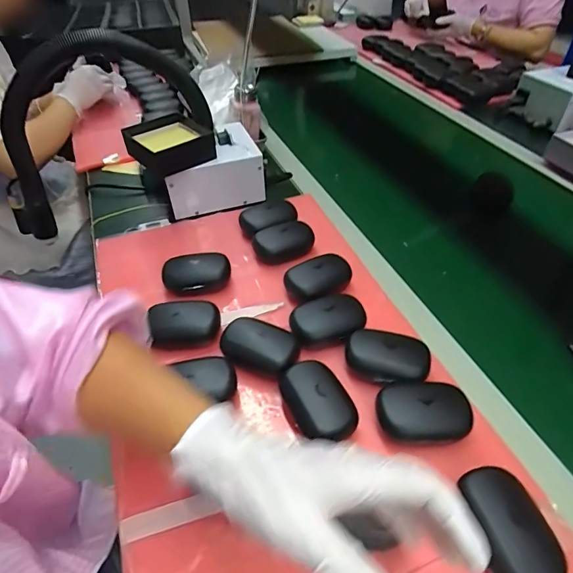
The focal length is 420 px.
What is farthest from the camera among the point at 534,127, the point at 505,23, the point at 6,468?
the point at 505,23

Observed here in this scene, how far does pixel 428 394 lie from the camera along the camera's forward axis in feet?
1.301

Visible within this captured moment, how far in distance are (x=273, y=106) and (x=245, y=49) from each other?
651 mm

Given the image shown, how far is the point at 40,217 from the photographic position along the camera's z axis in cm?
65.1

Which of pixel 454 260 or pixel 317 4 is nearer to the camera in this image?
pixel 454 260

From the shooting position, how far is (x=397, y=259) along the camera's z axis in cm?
157.8

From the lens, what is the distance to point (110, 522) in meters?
0.433

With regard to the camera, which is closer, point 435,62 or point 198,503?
point 198,503

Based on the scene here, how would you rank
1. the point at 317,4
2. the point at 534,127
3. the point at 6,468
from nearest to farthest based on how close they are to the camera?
the point at 6,468 → the point at 534,127 → the point at 317,4

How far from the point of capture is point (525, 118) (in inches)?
36.84

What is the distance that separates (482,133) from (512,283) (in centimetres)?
57.9

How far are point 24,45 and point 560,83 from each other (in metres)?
1.316

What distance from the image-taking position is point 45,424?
1.020 feet

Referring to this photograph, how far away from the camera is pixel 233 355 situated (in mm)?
440

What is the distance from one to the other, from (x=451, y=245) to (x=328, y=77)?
0.669 metres

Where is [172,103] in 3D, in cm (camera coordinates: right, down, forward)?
(-28.1, -45.1, 102.8)

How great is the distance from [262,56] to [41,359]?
3.697 ft

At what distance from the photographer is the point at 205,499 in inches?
14.25

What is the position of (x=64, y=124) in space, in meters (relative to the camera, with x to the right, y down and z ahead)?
(-0.533, -0.388, 0.999)

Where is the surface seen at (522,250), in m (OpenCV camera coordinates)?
(0.684, -0.104, 1.207)

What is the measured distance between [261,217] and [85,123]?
2.194 ft

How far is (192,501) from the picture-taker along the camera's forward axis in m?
0.363
